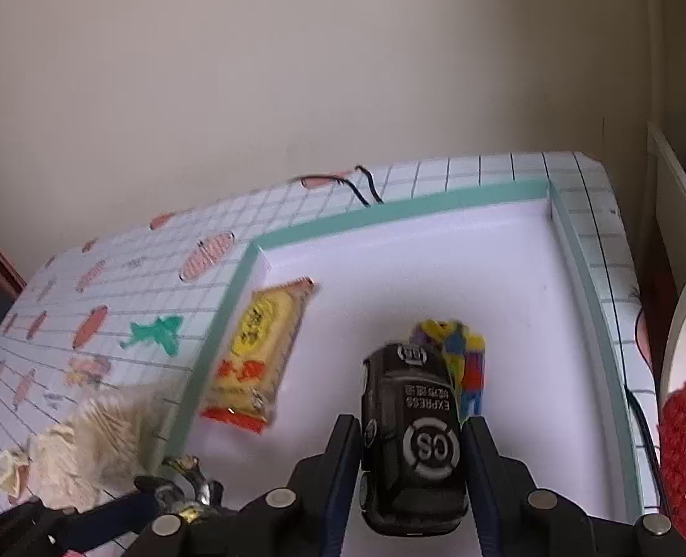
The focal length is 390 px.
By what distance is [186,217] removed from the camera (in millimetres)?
509

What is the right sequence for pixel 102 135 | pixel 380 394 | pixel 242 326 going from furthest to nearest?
pixel 102 135
pixel 242 326
pixel 380 394

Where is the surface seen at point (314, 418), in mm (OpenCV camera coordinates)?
(-17, 75, 201)

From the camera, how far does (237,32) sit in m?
0.389

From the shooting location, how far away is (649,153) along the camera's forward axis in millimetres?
301

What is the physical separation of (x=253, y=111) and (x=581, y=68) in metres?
0.386

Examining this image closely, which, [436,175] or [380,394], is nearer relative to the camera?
[380,394]

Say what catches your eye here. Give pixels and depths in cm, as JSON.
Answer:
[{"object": "white tray", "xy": [557, 384], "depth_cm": 15.8}, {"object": "black toy car", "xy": [411, 447], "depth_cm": 9.8}]

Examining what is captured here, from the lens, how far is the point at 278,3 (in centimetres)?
35.1

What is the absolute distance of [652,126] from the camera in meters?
0.273

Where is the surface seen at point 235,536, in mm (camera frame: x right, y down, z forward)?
(-24, 50, 62)

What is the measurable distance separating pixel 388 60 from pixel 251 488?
0.403 m

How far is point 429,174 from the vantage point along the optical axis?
1.117 ft

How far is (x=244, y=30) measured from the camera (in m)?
0.385

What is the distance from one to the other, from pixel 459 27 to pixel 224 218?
0.331m

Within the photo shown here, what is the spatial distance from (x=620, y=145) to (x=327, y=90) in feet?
1.097

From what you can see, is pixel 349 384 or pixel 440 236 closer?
pixel 349 384

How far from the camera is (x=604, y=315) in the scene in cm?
14.1
